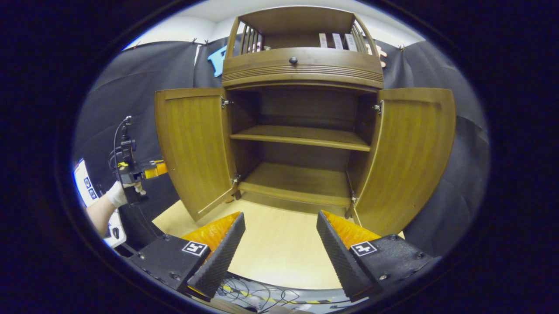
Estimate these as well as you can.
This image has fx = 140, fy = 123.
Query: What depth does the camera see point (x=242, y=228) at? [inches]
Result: Its depth is about 5.1 inches.
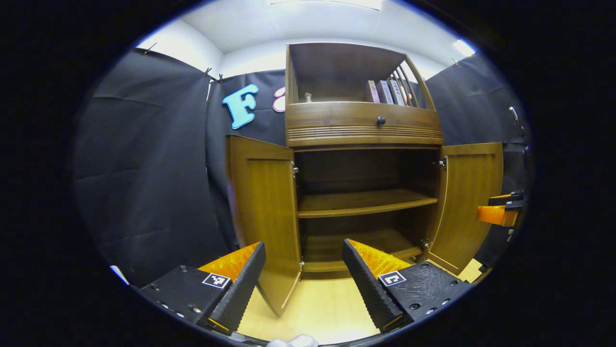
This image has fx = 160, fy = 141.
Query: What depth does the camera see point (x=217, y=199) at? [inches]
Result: Its depth is about 34.0 inches.
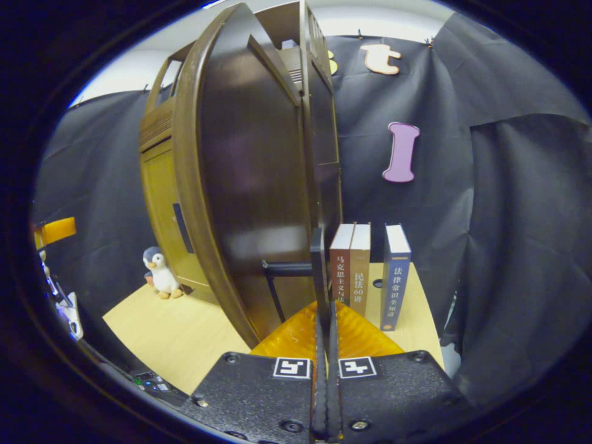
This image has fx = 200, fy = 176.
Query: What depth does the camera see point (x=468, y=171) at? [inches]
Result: Its depth is about 24.4 inches.
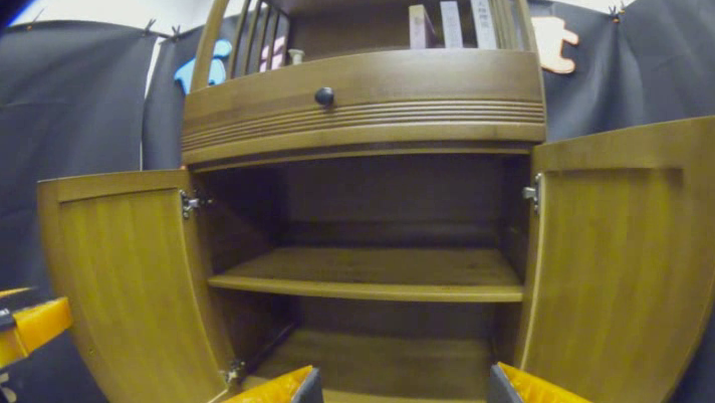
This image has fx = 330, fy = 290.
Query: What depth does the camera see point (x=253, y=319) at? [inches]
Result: Its depth is about 24.3 inches.
